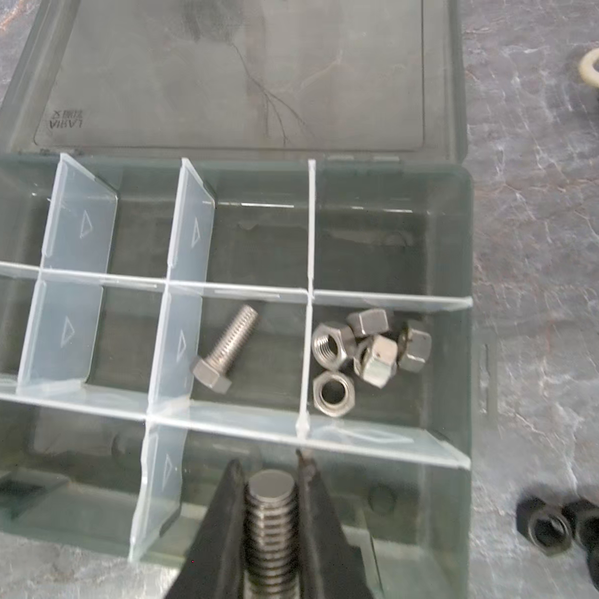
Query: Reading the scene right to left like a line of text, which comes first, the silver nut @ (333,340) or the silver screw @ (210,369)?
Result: the silver nut
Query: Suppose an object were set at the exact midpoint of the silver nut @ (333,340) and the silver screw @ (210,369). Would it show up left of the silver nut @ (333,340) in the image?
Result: yes
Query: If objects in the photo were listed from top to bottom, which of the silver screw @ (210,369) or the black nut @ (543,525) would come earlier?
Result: the silver screw
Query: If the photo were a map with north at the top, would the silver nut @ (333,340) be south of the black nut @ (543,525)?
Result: no
